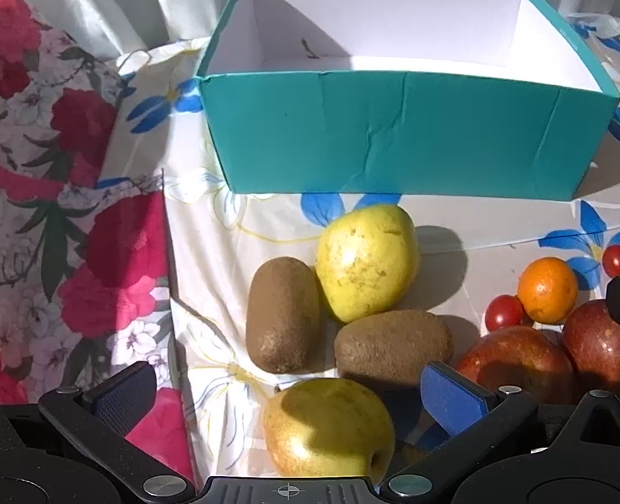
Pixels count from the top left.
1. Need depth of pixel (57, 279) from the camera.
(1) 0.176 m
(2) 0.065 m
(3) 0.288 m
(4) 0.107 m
3
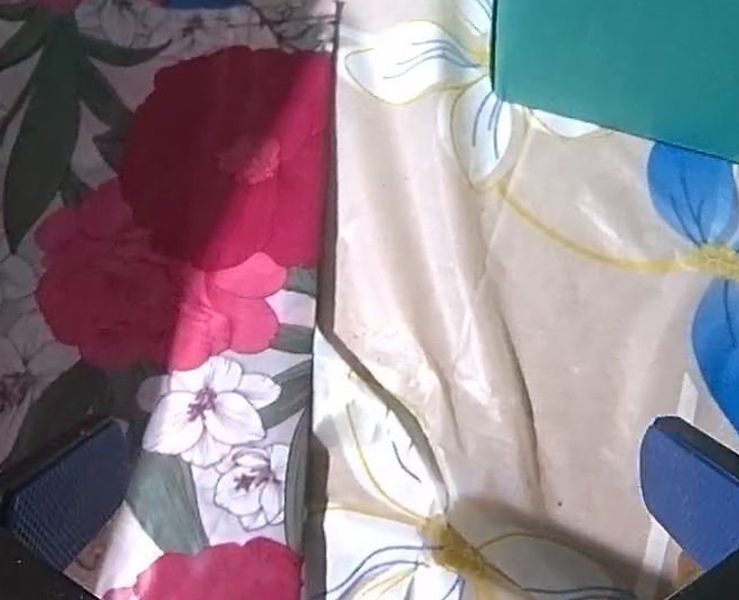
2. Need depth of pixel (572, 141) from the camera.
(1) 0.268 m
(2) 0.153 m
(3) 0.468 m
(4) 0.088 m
1
